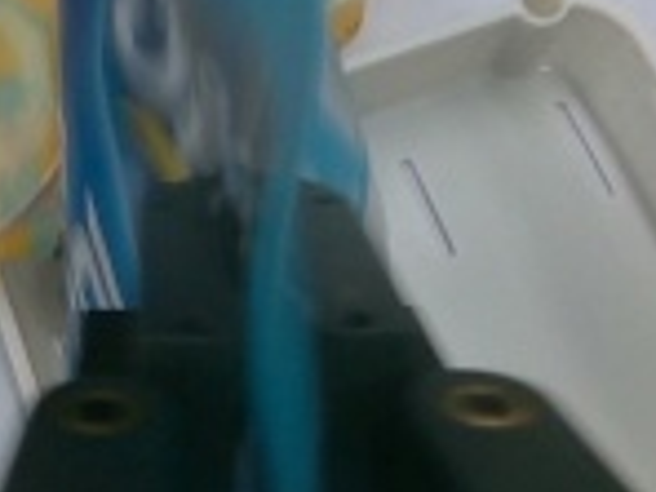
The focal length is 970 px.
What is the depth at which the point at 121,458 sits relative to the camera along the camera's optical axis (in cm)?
6.6

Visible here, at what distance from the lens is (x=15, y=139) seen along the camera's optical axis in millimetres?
253

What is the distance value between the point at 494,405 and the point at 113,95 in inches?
3.43

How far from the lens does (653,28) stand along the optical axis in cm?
35.0

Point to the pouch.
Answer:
(192, 68)

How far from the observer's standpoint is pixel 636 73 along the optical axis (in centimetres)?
31.1

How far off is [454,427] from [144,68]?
7.9cm

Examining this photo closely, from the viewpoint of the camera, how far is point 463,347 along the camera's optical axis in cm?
31.1

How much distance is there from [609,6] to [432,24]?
0.201 ft

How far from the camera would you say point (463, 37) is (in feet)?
0.999

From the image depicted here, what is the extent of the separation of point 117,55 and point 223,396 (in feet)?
0.240

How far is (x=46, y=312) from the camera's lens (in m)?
0.298

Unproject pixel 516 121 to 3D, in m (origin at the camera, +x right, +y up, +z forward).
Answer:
(0.060, 0.041, 0.332)

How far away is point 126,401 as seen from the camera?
72mm

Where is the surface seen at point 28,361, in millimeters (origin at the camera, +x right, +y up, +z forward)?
(-94, -36, 294)
